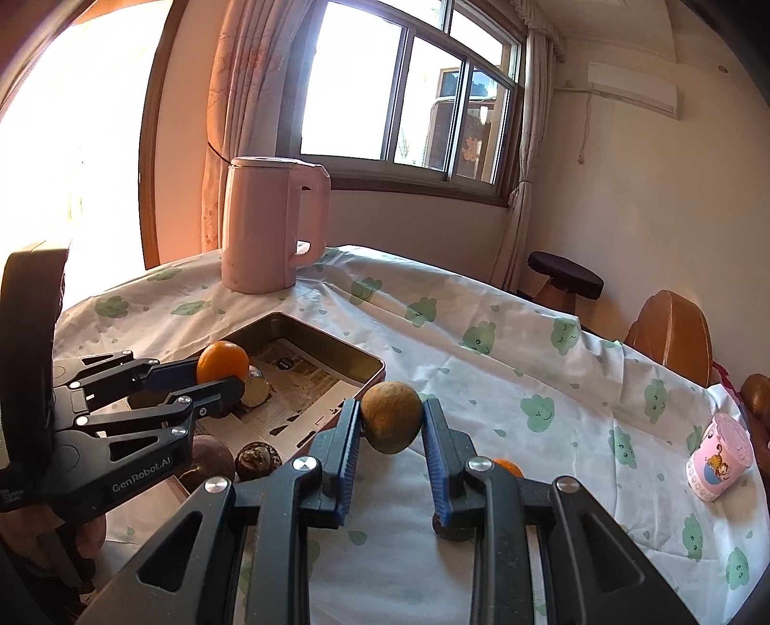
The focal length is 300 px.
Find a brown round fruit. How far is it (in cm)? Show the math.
Location: (391, 406)
Edge pixels: (391, 381), (391, 453)
Apparent span = 453 − 381 = 72 px
Physical span ≈ 2.8 cm
Depth = focal length × physical span / apparent span = 300 × 2.8 / 72 = 11.7 cm
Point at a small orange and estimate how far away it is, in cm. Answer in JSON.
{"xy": [223, 359], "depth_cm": 16.5}
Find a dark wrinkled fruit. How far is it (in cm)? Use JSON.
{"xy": [258, 458], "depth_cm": 18.1}
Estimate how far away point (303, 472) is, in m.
0.07
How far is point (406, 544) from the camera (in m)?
0.17
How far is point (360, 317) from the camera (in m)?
0.41
